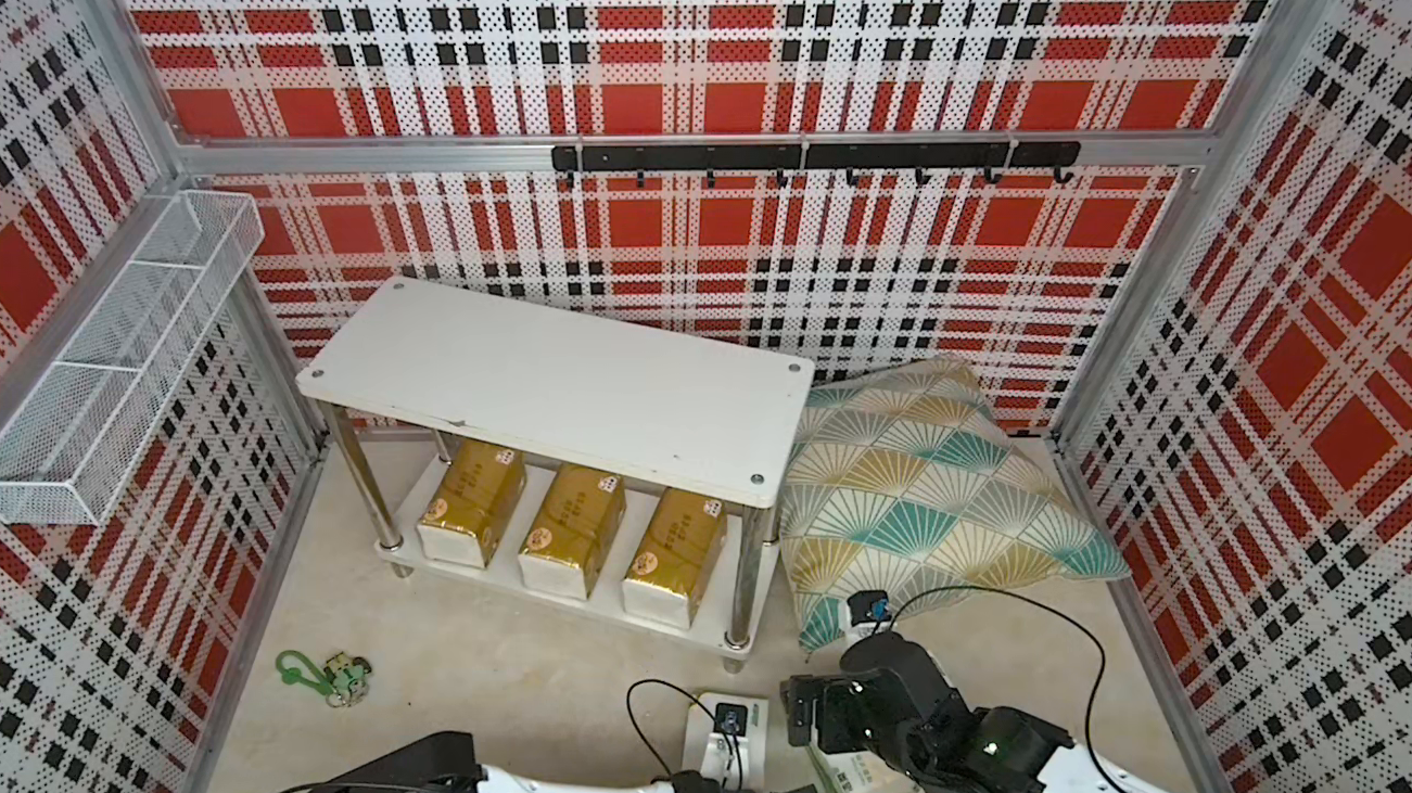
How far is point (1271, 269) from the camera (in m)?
0.866
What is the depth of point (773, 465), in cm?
72.8
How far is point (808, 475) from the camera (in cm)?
98.1
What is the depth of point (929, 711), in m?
0.609
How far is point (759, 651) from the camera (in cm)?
95.6
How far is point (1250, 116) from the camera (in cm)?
86.8
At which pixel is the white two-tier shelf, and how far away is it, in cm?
(627, 475), 74.1 cm
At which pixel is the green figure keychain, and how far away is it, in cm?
(343, 680), 95.4 cm
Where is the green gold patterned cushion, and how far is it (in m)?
(906, 482), 0.953 m
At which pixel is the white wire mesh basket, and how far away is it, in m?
(64, 460), 0.694 m
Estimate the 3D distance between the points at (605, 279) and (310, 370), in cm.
42.6
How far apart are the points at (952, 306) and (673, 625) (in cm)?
60.9
